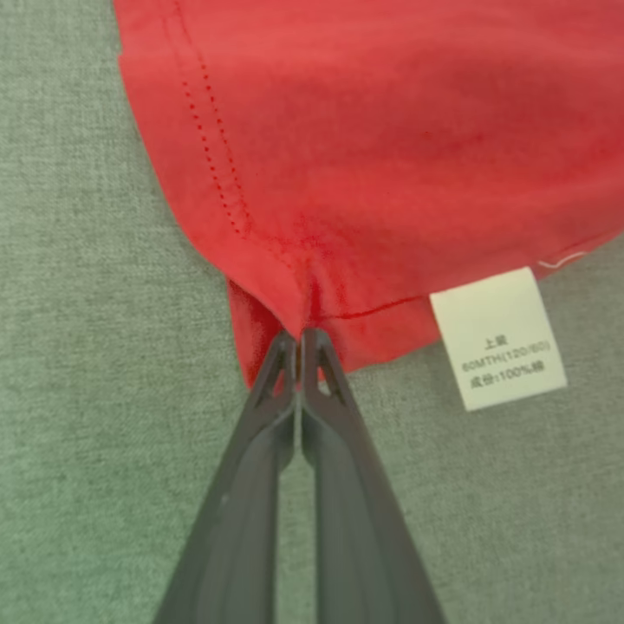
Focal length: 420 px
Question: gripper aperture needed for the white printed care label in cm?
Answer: 2.6 centimetres

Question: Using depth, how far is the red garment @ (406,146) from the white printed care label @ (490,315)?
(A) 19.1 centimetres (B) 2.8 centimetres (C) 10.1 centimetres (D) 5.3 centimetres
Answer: D

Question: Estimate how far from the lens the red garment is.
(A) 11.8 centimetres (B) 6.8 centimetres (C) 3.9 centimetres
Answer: A

